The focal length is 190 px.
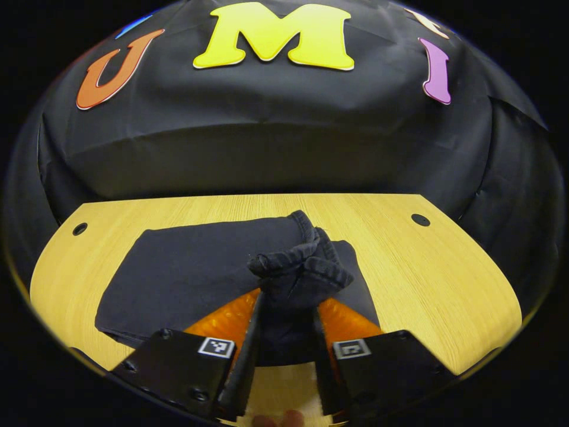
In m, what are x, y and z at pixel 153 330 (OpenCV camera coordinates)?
(-0.145, 0.142, 0.131)

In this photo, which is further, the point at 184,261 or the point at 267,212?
the point at 267,212

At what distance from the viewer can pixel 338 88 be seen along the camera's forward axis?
31.1 cm

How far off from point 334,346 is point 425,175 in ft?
2.058

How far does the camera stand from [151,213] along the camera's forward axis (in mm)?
343

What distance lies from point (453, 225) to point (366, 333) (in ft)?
1.612

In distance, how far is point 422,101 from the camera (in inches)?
12.45

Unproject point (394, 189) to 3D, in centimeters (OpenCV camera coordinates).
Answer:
(32.8, -8.3, 49.6)

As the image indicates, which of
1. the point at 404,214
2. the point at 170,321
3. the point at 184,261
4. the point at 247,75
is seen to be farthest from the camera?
the point at 404,214

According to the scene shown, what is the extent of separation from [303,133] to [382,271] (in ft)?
1.109

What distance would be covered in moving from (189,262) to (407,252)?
0.346 metres

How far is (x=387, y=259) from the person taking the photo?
262 millimetres

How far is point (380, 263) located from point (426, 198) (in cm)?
47.0

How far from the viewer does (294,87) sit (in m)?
0.311

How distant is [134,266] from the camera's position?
7.89 inches

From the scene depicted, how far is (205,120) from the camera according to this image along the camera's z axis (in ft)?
1.102

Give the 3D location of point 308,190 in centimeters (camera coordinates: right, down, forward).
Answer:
(6.0, -6.5, 47.0)

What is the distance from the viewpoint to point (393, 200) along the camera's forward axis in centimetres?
44.5

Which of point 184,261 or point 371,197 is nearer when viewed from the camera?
point 184,261

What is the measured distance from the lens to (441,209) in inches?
22.60

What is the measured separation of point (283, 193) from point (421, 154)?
1.411 feet

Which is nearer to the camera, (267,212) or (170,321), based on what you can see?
(170,321)

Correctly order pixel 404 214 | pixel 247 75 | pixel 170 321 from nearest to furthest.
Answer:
pixel 170 321
pixel 247 75
pixel 404 214
